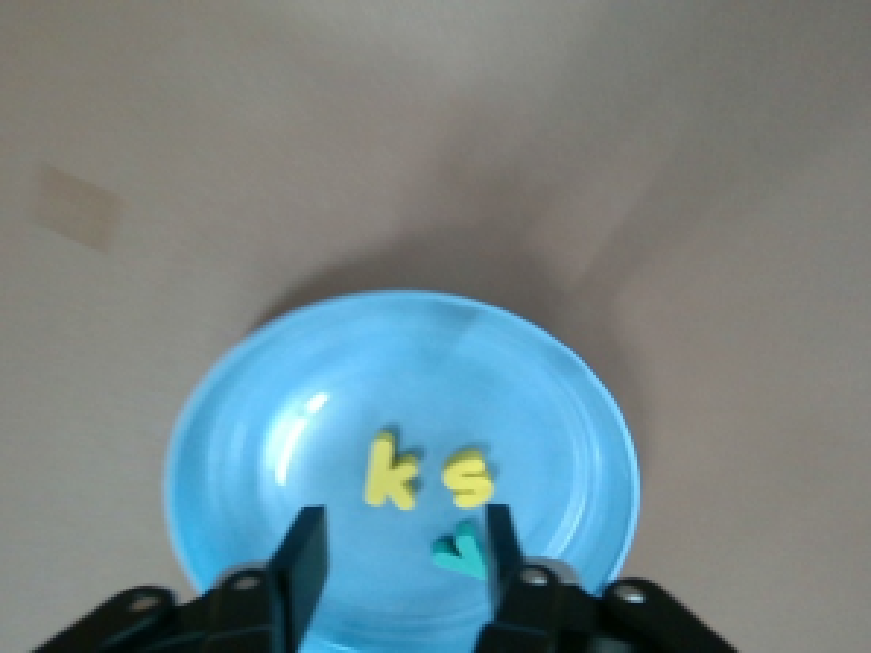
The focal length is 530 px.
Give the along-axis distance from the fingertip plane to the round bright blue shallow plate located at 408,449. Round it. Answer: Approx. 7 centimetres
